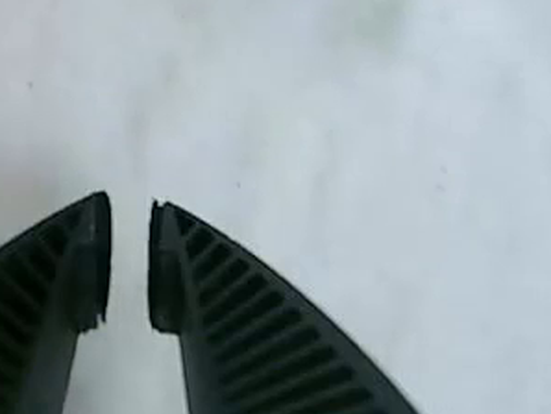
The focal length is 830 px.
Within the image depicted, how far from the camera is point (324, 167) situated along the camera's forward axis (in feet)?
0.597

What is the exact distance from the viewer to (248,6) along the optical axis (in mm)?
182

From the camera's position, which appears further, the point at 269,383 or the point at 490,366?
the point at 490,366

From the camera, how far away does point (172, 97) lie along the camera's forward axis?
0.176m

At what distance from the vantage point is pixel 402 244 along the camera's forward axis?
0.602ft

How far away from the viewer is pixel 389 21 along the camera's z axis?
0.621 ft

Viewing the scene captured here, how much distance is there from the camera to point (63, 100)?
0.564 ft

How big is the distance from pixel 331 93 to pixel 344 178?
19 millimetres

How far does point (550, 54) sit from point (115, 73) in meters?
0.097

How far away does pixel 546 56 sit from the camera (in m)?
0.193

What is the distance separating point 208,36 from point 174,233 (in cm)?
6.7

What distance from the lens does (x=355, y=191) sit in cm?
18.3

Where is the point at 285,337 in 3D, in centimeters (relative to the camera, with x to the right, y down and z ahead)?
(0.1, 1.6, 10.6)

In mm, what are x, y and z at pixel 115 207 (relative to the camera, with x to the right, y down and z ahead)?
(-33, 0, 171)

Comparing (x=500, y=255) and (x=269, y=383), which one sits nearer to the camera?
(x=269, y=383)

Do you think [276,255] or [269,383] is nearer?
[269,383]

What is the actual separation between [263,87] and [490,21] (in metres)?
0.054

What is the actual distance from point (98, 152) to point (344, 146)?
0.053 meters

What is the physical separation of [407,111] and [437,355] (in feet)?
0.171

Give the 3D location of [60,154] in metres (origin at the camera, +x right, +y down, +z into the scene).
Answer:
(-0.045, -0.011, 0.171)

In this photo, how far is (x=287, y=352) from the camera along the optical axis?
10.4 centimetres
